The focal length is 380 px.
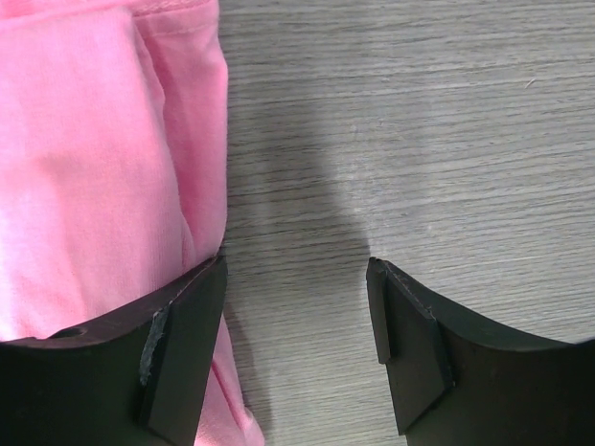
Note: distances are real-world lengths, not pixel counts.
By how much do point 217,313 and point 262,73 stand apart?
0.091 m

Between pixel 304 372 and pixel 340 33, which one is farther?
pixel 304 372

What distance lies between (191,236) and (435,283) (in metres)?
0.107

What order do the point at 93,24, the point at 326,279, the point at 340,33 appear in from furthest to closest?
the point at 326,279, the point at 340,33, the point at 93,24

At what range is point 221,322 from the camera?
0.507 ft

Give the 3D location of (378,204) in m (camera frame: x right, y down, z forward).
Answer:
(0.033, -0.008, 0.153)

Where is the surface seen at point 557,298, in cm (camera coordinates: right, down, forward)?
(12.4, 3.6, 17.6)

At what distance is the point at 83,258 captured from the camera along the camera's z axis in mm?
124

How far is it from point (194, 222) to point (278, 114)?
0.166 ft

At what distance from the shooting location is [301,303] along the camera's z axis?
16.1 cm

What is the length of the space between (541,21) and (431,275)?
0.354ft

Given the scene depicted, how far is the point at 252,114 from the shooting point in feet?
0.454

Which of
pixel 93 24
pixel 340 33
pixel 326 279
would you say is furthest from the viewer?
pixel 326 279

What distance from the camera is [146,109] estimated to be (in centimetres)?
12.0

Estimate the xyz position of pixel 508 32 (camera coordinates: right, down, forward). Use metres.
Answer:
(0.080, -0.072, 0.140)

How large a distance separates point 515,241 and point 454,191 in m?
0.040

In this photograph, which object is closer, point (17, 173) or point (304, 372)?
point (17, 173)

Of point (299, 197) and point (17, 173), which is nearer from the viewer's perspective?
point (17, 173)

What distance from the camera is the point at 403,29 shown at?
136 millimetres

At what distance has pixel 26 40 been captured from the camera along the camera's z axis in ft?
0.362

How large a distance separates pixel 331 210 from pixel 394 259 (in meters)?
0.036

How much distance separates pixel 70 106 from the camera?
0.381 ft

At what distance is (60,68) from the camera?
0.371 feet
